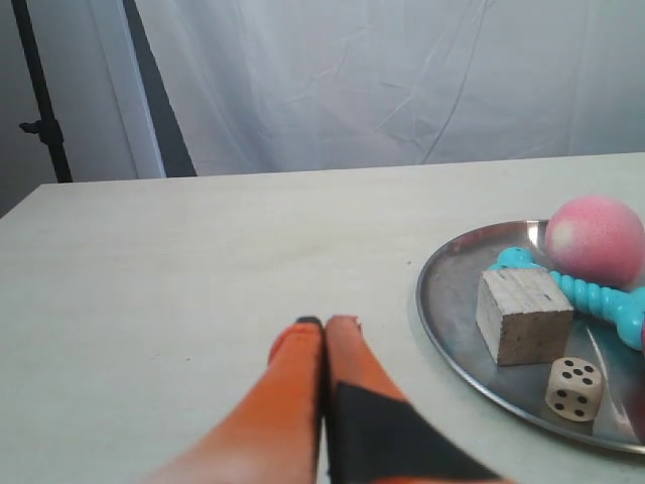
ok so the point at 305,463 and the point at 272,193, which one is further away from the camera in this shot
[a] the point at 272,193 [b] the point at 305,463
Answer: [a] the point at 272,193
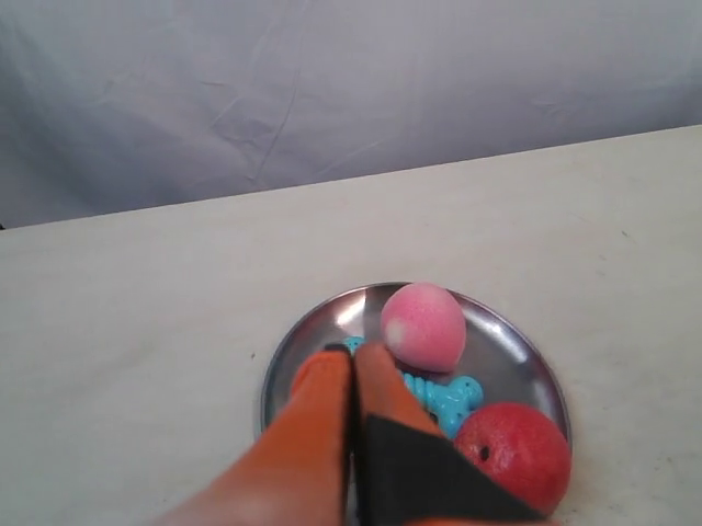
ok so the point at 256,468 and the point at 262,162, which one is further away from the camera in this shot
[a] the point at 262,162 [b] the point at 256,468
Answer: [a] the point at 262,162
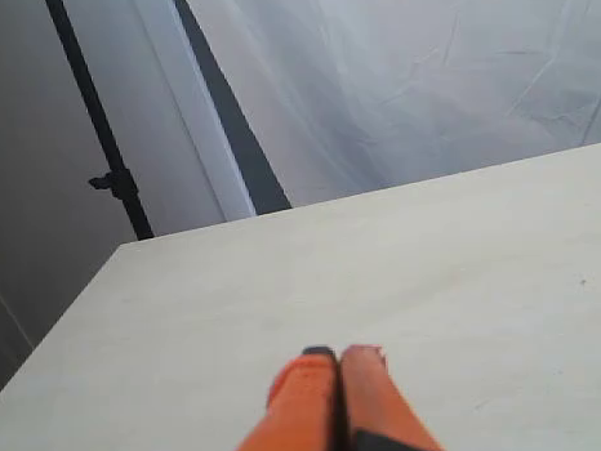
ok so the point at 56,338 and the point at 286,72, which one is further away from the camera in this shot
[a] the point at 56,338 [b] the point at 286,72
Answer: [b] the point at 286,72
